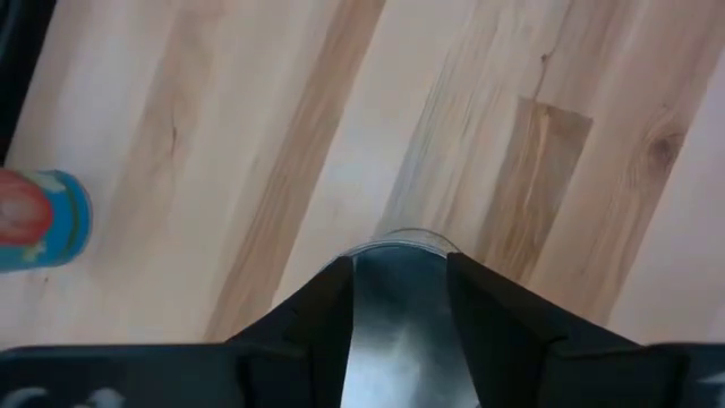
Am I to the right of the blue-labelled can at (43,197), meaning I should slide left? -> Yep.
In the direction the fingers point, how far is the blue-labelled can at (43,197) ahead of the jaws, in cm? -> 10.9
